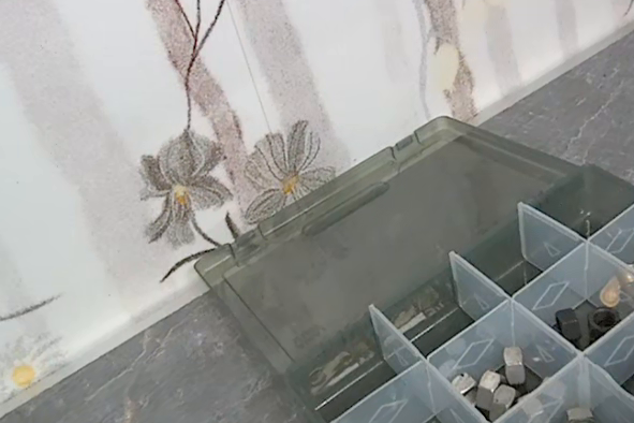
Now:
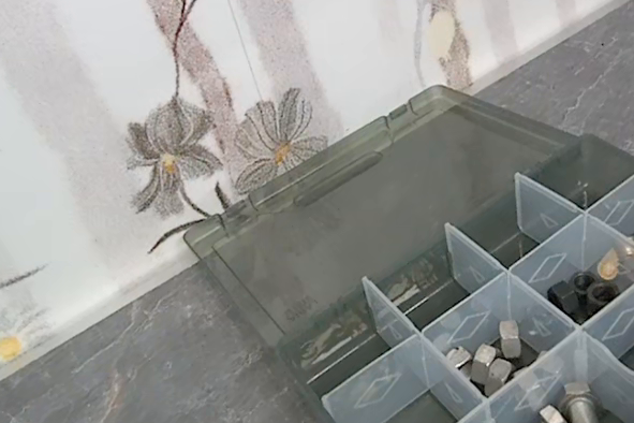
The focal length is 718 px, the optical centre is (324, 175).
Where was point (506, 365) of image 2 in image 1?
[510, 391]
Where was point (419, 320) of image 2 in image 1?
[425, 347]
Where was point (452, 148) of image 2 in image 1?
[456, 178]
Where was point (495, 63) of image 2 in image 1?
[498, 95]
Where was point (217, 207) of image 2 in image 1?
[227, 237]
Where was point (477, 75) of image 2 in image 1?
[482, 106]
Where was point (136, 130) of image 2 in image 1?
[149, 162]
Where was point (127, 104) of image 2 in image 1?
[140, 137]
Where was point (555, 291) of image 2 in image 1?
[558, 318]
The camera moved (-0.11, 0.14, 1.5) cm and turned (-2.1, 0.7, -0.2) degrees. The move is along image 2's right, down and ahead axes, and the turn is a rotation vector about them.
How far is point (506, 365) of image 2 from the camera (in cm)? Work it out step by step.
Match in image 1: (510, 391)
Lens distortion: small, but non-square pixels can throw off triangulation
Depth: about 44.7 cm
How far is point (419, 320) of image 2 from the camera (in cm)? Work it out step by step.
Match in image 1: (425, 347)
Lens distortion: small, but non-square pixels can throw off triangulation
Depth: about 51.2 cm
